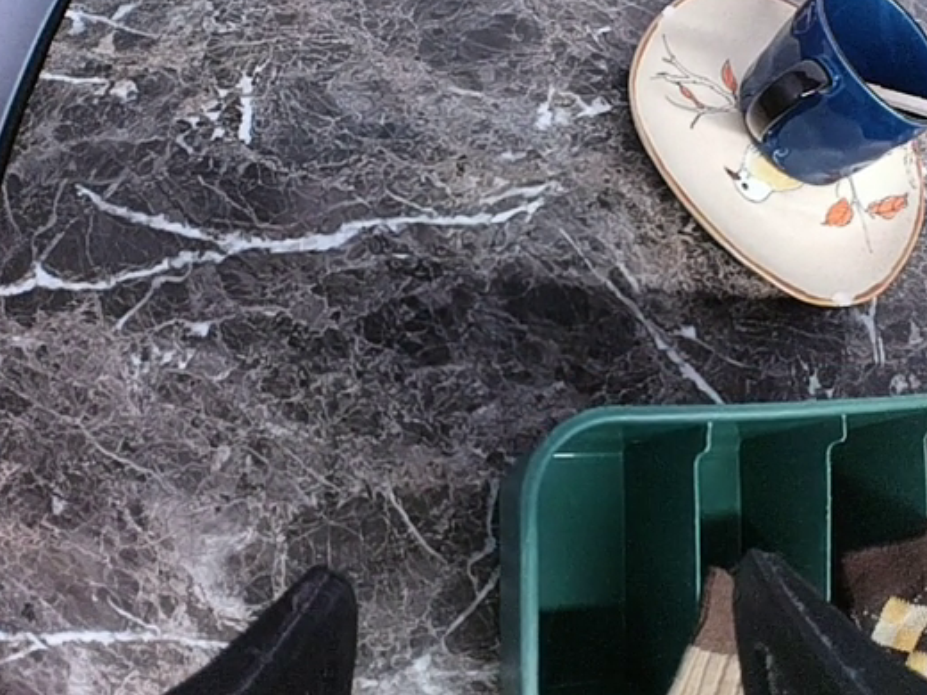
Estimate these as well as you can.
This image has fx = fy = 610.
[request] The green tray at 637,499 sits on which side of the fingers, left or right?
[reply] right
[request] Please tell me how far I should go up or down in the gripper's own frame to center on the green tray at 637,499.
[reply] 95 millimeters down
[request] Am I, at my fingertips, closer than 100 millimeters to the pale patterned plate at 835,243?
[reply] no
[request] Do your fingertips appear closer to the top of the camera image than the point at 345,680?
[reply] yes
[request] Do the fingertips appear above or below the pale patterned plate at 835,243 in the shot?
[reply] below
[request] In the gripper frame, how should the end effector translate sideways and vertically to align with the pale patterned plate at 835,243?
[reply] 163 millimeters right, 24 millimeters down
